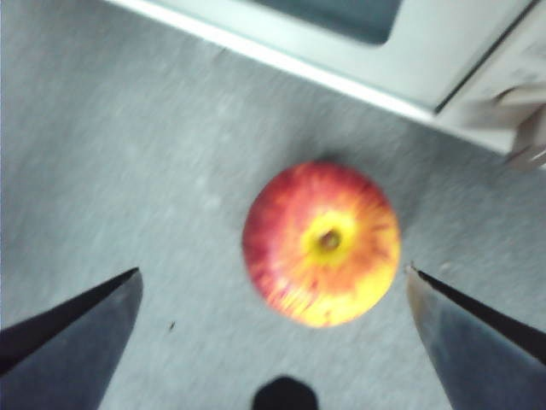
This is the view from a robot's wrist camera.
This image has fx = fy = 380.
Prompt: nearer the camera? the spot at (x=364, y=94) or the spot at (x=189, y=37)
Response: The spot at (x=364, y=94)

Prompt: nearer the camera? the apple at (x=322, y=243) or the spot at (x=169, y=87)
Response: The apple at (x=322, y=243)

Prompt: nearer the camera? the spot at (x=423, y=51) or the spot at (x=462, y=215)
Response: The spot at (x=423, y=51)

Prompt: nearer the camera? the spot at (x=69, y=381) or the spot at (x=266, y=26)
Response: The spot at (x=69, y=381)

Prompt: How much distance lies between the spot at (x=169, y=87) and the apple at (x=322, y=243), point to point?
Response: Approximately 0.145 metres

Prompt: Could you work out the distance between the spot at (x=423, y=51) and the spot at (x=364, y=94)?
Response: Approximately 0.052 metres

